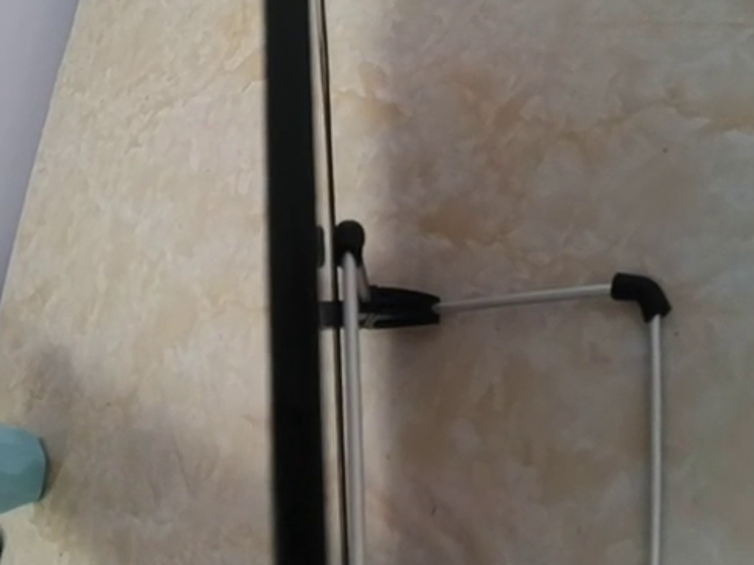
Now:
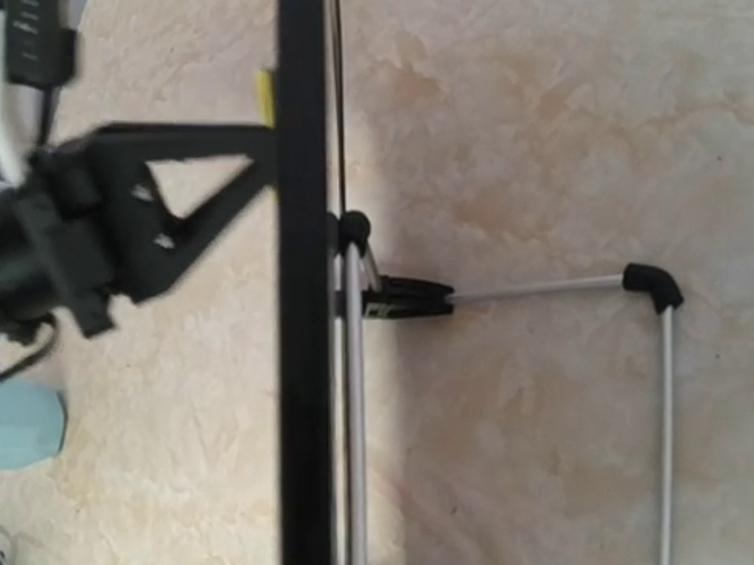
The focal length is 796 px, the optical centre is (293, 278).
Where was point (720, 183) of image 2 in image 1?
[667, 172]
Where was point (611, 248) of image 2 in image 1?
[569, 244]
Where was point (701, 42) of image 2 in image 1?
[642, 47]
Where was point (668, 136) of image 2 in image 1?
[616, 135]
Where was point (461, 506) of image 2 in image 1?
[440, 506]
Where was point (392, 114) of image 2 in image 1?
[358, 140]
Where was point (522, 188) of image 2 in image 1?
[482, 196]
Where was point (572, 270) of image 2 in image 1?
[533, 268]
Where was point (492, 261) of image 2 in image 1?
[458, 267]
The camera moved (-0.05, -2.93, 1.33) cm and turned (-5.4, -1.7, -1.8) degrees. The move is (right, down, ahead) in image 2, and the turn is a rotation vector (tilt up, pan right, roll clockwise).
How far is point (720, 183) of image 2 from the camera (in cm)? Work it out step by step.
Match in image 1: (667, 172)
Lens distortion: too large to triangulate
Depth by eye ≈ 27.6 cm
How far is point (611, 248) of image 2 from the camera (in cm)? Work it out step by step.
Match in image 1: (569, 244)
Lens distortion: too large to triangulate
Depth by eye ≈ 30.8 cm
